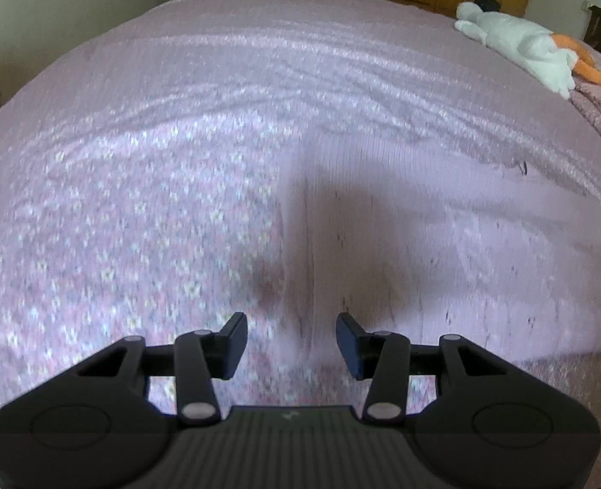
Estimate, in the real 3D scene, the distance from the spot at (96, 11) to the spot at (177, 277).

217.5 centimeters.

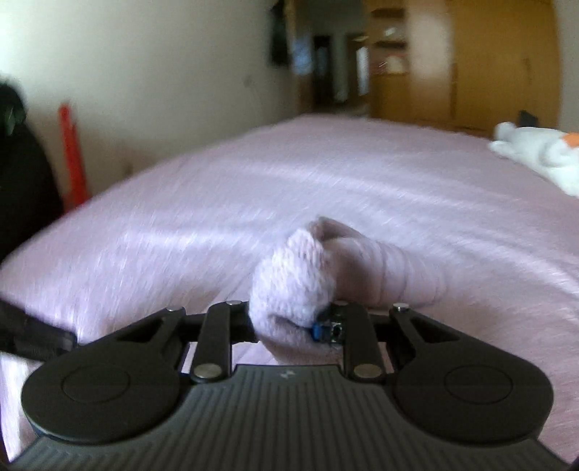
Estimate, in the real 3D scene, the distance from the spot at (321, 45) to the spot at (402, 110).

167.9 centimeters.

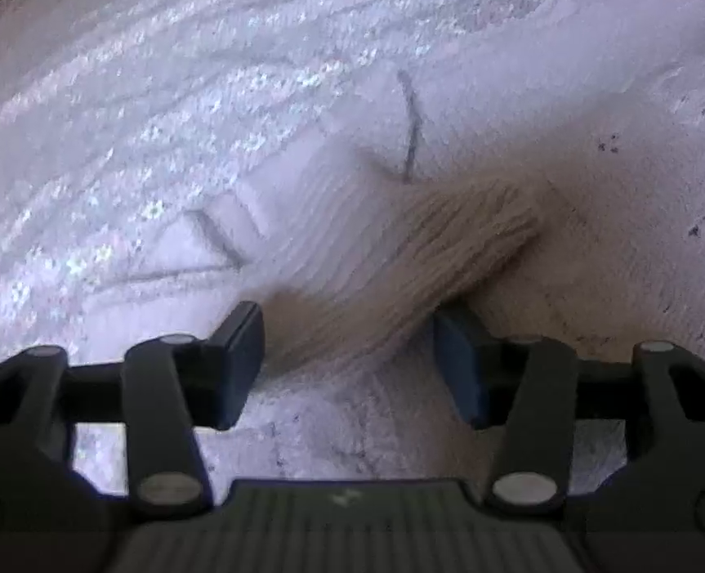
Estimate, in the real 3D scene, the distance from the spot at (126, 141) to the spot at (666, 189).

30.6 centimeters.

